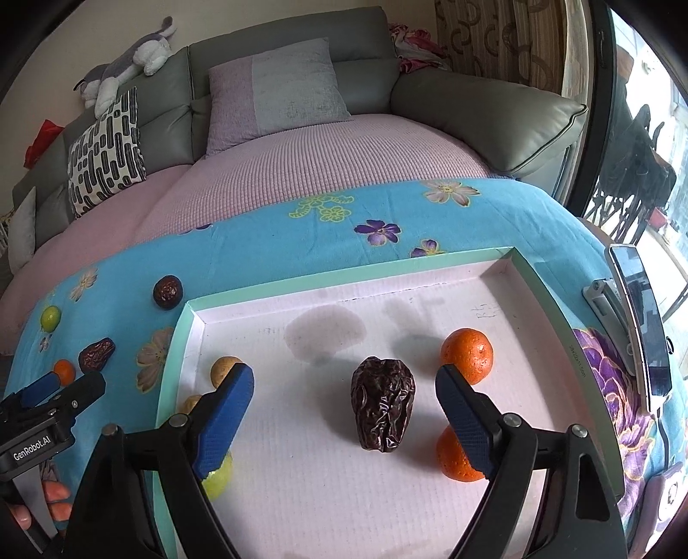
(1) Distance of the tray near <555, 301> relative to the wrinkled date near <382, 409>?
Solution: 0.153 m
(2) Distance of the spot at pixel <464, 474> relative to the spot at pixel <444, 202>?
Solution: 0.292 m
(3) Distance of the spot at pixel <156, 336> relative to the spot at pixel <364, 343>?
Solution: 0.204 m
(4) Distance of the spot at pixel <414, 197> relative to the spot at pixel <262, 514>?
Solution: 0.349 m
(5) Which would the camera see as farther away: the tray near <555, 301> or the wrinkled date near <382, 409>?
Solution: The tray
